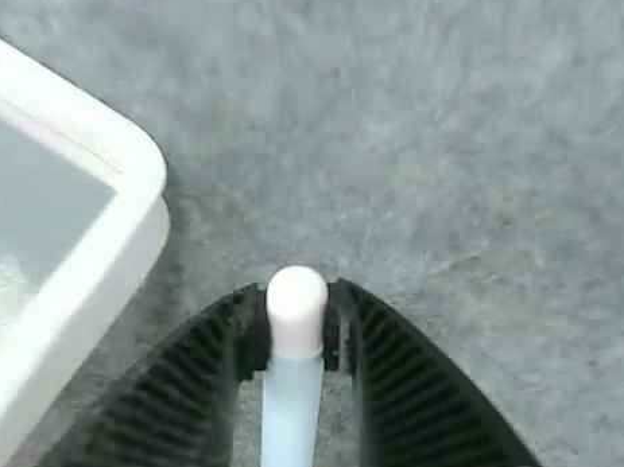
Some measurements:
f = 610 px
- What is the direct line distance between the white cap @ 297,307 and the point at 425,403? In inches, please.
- 1.4 inches
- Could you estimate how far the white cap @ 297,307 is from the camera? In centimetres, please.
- 12.4 centimetres
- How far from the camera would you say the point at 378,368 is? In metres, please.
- 0.109 metres
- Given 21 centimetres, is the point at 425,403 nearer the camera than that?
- Yes
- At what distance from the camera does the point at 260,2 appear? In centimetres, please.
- 17.8 centimetres
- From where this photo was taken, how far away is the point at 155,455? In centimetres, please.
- 8.6 centimetres
